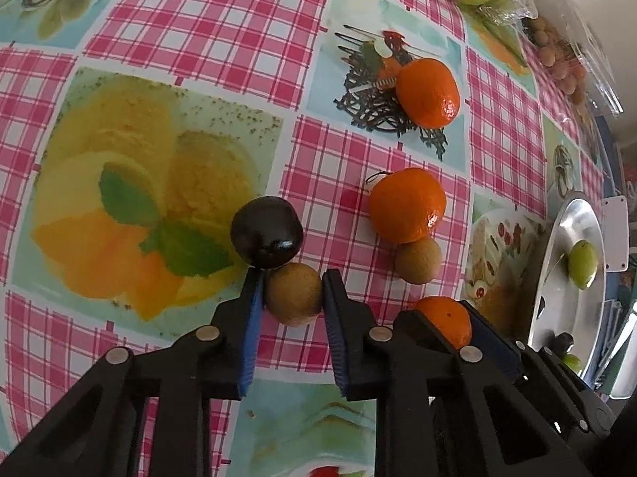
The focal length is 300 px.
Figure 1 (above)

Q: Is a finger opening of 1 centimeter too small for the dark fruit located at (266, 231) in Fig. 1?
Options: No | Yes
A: Yes
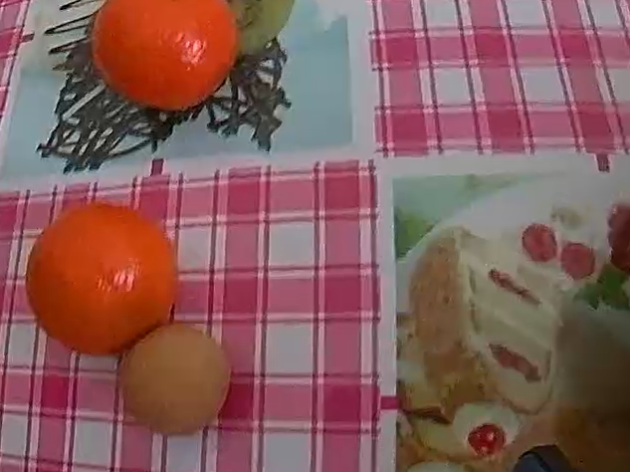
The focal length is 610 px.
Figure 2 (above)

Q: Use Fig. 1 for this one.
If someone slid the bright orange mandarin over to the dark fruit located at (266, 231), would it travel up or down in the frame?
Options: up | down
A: up
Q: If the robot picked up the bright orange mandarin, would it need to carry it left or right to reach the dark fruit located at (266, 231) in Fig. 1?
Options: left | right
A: left
